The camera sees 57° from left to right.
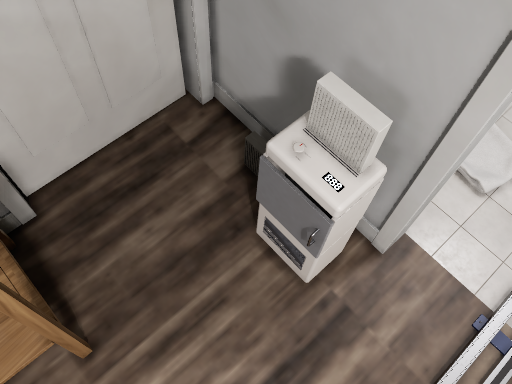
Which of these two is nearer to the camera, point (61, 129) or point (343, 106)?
point (343, 106)

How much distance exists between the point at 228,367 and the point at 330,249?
0.53m

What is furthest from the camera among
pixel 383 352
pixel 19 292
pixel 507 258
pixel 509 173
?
pixel 509 173

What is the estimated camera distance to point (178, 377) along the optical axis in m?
1.57

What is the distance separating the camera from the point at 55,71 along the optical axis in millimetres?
1511

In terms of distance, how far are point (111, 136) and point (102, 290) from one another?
635mm

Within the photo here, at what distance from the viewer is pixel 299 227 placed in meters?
1.41

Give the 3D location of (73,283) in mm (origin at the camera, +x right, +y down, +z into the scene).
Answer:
(-655, 329, 1700)

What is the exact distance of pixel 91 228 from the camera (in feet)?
5.91

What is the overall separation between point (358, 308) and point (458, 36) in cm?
102.5

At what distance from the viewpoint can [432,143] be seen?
1259mm

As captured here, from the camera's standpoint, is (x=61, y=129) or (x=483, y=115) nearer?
(x=483, y=115)

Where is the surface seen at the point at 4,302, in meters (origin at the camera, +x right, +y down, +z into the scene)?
(-0.533, 0.234, 1.003)

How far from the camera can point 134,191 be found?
188.4 cm

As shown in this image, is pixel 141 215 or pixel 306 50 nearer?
pixel 306 50

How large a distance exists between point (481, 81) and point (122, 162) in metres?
1.39

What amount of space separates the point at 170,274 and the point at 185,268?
0.06 meters

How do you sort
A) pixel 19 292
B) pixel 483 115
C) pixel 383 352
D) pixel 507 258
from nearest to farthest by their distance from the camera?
pixel 483 115
pixel 19 292
pixel 383 352
pixel 507 258

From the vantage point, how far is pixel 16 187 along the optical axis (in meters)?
1.87

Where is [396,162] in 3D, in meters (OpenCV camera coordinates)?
(0.423, -0.089, 1.426)

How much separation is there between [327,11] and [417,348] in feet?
3.79

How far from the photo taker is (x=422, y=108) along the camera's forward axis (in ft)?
3.97

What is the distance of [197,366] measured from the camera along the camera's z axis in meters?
1.59
